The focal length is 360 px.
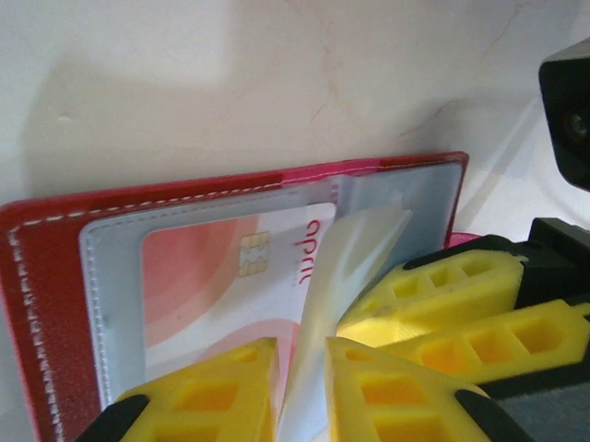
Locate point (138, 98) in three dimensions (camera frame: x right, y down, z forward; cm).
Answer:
(-2.9, -2.3, 6.7)

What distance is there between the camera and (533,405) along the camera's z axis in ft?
0.246

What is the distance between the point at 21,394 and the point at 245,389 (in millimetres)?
47

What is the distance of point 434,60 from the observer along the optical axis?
0.398 ft

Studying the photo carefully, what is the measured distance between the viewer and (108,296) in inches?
2.72

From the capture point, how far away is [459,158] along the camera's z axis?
150mm

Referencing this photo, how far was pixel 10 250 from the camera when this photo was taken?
0.058m

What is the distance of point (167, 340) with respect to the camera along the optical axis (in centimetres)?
8.0

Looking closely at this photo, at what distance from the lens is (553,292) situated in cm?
11.6

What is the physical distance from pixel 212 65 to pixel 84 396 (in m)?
0.074

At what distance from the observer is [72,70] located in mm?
59

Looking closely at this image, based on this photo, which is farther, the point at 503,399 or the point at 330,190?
the point at 330,190

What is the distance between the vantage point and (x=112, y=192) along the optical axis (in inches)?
2.67

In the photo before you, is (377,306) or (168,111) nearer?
(168,111)

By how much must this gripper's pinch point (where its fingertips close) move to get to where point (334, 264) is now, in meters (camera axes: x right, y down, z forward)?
(0.010, -0.021, 0.019)

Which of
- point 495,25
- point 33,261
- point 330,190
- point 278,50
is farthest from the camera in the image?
point 495,25

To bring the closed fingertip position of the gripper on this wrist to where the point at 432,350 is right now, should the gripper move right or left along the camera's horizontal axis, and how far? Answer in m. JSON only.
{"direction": "right", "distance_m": 0.035}

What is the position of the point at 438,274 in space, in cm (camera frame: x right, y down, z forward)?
(5.0, 1.9, 12.6)

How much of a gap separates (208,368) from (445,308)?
77 millimetres

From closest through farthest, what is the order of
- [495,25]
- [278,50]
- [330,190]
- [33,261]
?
[33,261], [278,50], [330,190], [495,25]

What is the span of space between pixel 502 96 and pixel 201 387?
171 mm

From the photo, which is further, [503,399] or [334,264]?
[334,264]

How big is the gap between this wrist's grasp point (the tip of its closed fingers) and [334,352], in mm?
16

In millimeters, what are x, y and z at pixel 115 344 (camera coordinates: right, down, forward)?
(-36, 25, 73)

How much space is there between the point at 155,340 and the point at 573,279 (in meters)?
0.125

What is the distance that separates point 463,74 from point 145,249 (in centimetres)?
12.8

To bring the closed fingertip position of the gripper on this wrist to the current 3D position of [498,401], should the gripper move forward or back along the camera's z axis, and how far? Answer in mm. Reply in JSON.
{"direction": "back", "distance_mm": 18}
